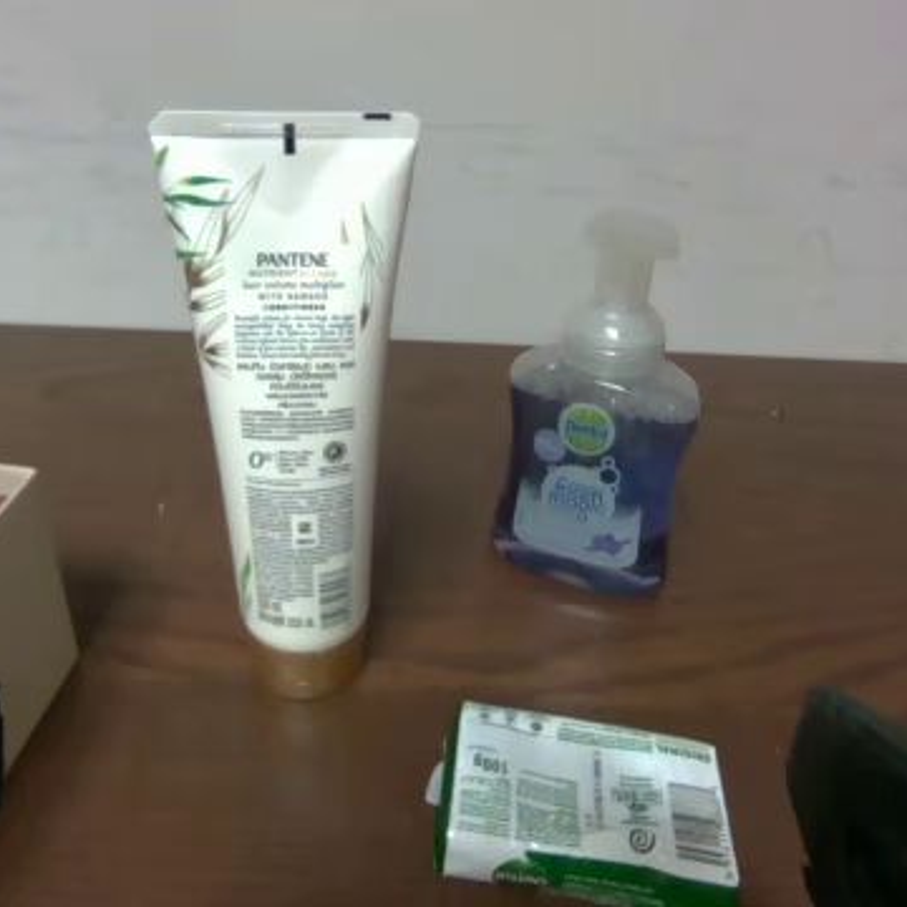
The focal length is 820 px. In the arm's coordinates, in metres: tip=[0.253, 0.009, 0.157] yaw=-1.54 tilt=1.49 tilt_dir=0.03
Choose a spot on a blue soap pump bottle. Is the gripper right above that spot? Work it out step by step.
Blue soap pump bottle: pixel (600, 414)
Spot straight below the gripper: below the picture
Error right in the picture ≈ 0.083 m
Error up in the picture ≈ 0.230 m
Picture right, in the arm's axes = (cos(yaw), sin(yaw)) = (cos(-1.54), sin(-1.54)) = (0.031, -1.000)
Picture up, in the arm's axes = (-sin(yaw), cos(yaw)) = (1.000, 0.031)
Move = error right · picture right + error up · picture up = 0.083 · (0.031, -1.000) + 0.230 · (1.000, 0.031) = (0.233, -0.076) m
Target = tip + move = (0.253, 0.009) + (0.233, -0.076) = (0.486, -0.067) m
Distance to move = √(0.233² + (-0.076)²) = 0.245 m
Lined up (within 0.02 m)? 0.245 ≥ 0.02, so no
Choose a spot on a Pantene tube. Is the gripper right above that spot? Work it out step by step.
Pantene tube: pixel (293, 379)
Spot straight below the gripper: below the picture
Error right in the picture ≈ -0.030 m
Error up in the picture ≈ 0.166 m
Picture right, in the arm's axes = (cos(yaw), sin(yaw)) = (cos(-1.54), sin(-1.54)) = (0.031, -1.000)
Picture up, in the arm's axes = (-sin(yaw), cos(yaw)) = (1.000, 0.031)
Move = error right · picture right + error up · picture up = -0.030 · (0.031, -1.000) + 0.166 · (1.000, 0.031) = (0.165, 0.035) m
Target = tip + move = (0.253, 0.009) + (0.165, 0.035) = (0.418, 0.044) m
Distance to move = √(0.165² + 0.035²) = 0.169 m
Lined up (within 0.02 m)? 0.169 ≥ 0.02, so no
